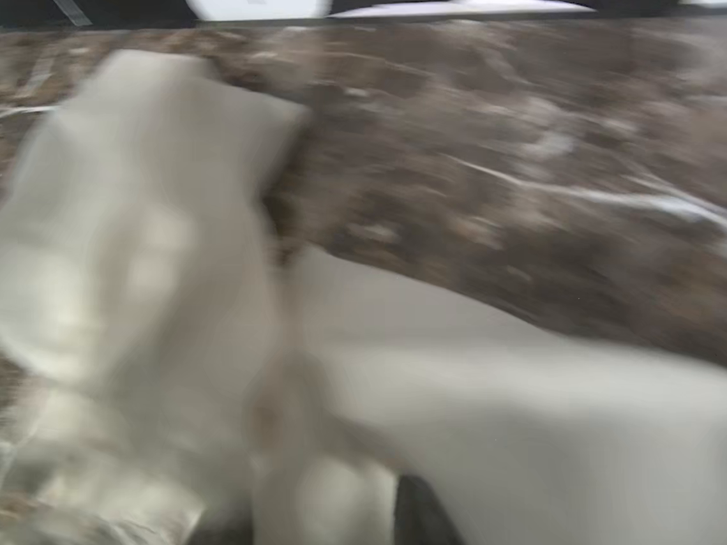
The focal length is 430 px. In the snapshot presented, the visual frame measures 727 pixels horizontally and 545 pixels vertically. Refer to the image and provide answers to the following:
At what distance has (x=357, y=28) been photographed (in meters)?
0.33

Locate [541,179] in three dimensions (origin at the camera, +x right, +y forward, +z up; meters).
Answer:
(0.099, 0.252, 0.050)

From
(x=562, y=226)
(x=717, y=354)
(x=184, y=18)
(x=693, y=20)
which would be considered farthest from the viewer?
(x=184, y=18)

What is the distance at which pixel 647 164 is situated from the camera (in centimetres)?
24.7

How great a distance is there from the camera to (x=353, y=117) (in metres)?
0.29

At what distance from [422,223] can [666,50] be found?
7.26 inches

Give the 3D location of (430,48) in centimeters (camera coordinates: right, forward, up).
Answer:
(4.7, 31.0, 15.2)

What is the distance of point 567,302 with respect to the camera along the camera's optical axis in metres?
0.22

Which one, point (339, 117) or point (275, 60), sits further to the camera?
point (275, 60)

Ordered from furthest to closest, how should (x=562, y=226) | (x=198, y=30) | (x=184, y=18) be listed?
1. (x=184, y=18)
2. (x=198, y=30)
3. (x=562, y=226)

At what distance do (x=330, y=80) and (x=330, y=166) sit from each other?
7.7 cm

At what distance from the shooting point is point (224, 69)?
0.34 meters

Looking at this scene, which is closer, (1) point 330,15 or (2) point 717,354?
(2) point 717,354

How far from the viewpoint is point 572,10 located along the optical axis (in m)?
0.32

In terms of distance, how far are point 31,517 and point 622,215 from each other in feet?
1.11

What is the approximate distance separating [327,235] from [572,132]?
0.15m

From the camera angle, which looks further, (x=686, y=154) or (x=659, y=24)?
(x=659, y=24)

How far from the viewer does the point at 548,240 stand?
236mm

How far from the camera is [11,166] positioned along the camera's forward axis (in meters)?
0.33

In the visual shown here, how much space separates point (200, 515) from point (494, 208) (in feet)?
0.69

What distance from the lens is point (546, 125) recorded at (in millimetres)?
267

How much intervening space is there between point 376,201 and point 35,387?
23.1cm

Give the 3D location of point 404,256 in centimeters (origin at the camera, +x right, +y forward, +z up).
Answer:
(2.2, 24.4, 0.9)
